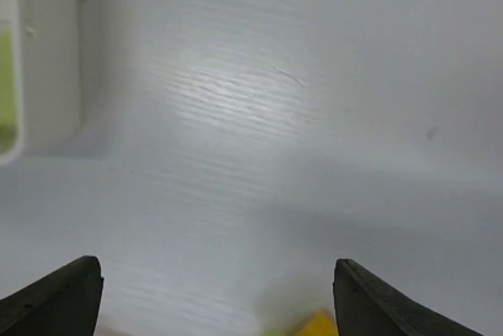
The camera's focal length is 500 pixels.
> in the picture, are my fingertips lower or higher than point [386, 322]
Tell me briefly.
The fingertips are higher in the picture.
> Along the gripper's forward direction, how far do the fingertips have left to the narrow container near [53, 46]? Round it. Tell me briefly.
The narrow container near [53, 46]: 5 inches.
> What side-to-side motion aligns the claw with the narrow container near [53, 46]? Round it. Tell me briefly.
3 inches to the left or so.
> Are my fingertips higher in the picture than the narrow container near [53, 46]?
No.
